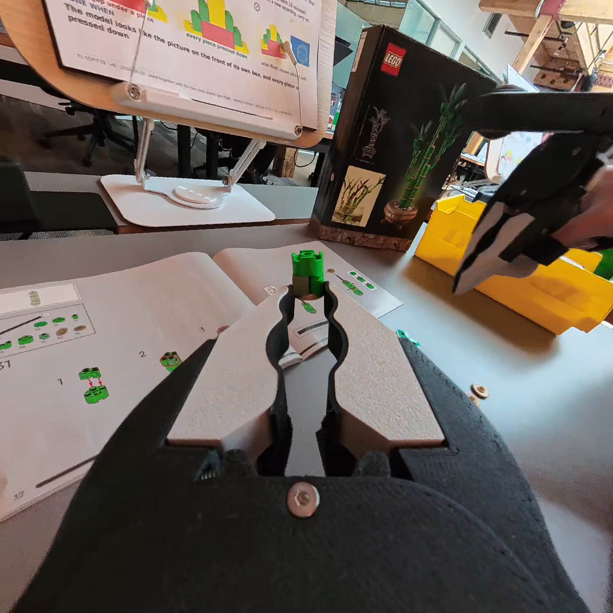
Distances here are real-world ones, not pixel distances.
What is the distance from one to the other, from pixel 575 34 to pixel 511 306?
7814mm

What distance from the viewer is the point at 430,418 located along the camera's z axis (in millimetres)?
67

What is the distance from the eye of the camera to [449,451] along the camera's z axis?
0.198ft

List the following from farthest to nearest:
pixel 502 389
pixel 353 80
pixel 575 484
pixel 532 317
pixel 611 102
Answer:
pixel 532 317
pixel 353 80
pixel 502 389
pixel 575 484
pixel 611 102

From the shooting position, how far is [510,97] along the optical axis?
0.197 metres

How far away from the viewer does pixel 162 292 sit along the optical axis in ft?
0.851

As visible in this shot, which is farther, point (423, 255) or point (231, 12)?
point (423, 255)

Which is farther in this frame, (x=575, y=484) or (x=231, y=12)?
(x=231, y=12)

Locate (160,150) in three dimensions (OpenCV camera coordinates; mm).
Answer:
(-1449, -1548, 2748)

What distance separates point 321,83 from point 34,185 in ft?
1.314

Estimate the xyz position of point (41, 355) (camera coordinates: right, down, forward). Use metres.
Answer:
(-0.181, 0.034, 0.189)

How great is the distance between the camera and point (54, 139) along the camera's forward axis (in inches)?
89.08

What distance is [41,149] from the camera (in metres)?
2.058

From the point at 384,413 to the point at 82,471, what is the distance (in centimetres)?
17.2

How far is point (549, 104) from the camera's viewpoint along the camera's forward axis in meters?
0.197

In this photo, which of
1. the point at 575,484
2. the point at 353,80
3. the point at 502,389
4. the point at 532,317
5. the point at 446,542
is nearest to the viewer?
the point at 446,542

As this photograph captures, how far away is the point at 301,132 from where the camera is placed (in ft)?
1.214

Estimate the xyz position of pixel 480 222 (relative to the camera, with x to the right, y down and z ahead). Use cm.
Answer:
(19.2, -9.3, 29.6)

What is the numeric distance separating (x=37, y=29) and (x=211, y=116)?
0.133 m

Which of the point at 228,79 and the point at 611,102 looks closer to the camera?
the point at 611,102

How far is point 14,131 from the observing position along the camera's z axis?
2.195m

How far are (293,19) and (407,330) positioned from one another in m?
0.403

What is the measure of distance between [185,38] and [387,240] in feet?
1.233
